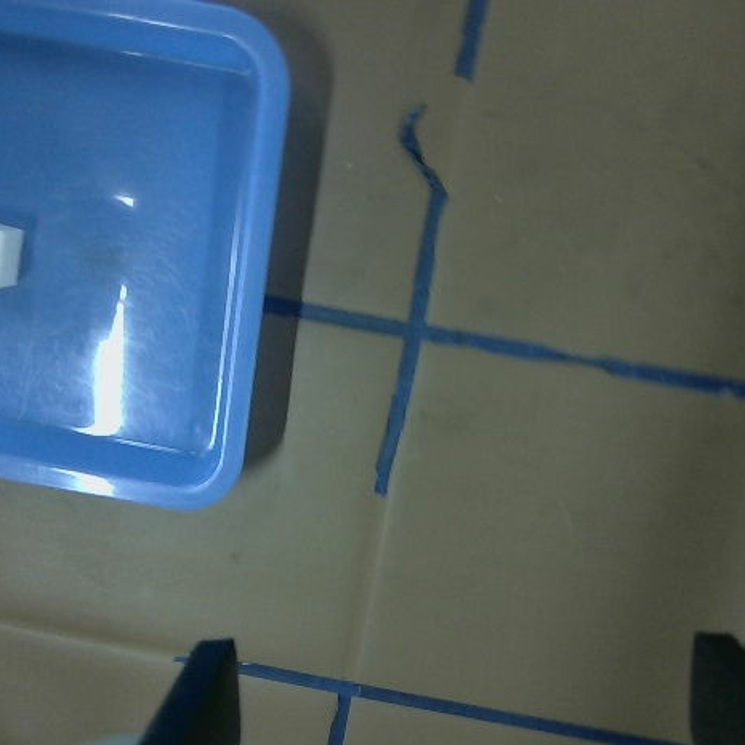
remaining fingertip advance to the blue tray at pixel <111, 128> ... 260 mm.
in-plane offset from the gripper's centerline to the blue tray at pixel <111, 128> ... Left: 171 mm; up: 168 mm.
